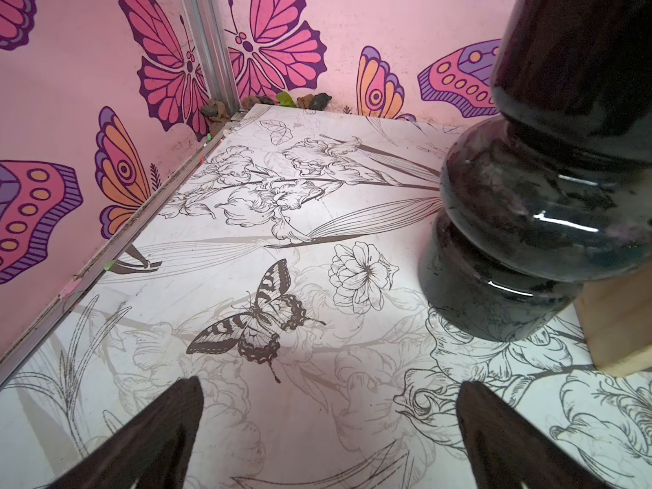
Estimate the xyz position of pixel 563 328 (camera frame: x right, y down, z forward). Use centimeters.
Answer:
(16.4, 5.4, 18.7)

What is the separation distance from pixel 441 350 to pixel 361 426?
6.9 centimetres

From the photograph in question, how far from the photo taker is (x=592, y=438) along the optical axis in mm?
149

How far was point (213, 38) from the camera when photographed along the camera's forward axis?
0.377 meters

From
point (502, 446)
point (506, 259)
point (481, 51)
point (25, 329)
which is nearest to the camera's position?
point (502, 446)

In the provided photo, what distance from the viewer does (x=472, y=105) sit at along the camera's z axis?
375 millimetres

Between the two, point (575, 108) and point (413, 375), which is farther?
point (413, 375)

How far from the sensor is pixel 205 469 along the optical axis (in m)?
0.145

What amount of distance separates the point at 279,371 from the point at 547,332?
0.182 m

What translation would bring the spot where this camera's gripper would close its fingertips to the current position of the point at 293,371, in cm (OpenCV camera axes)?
(-2.2, 2.6, 7.9)

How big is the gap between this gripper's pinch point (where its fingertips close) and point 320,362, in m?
0.085

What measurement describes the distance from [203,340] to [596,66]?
0.225m

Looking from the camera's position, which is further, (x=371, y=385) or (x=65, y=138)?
(x=65, y=138)

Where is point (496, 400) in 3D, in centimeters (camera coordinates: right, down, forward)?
(5.2, 4.4, 8.3)

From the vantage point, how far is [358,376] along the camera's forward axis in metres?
0.172

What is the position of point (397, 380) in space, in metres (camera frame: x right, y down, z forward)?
(0.044, 0.079, 0.170)

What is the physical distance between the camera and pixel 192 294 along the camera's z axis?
0.210m

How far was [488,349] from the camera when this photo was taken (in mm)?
180

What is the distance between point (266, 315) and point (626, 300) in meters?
0.223

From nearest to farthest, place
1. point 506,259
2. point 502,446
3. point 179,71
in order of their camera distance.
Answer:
1. point 502,446
2. point 506,259
3. point 179,71

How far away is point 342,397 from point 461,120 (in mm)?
386

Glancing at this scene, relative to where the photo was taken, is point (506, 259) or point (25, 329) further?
point (25, 329)

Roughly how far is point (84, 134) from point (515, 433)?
37.4 centimetres

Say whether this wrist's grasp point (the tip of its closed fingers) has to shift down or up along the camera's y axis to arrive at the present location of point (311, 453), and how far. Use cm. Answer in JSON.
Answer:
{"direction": "down", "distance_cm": 5.6}

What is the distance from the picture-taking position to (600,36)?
0.077m

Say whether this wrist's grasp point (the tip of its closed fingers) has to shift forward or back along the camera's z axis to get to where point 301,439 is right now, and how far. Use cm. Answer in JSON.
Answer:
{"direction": "forward", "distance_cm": 5.7}

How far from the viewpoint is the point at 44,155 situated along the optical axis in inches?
9.36
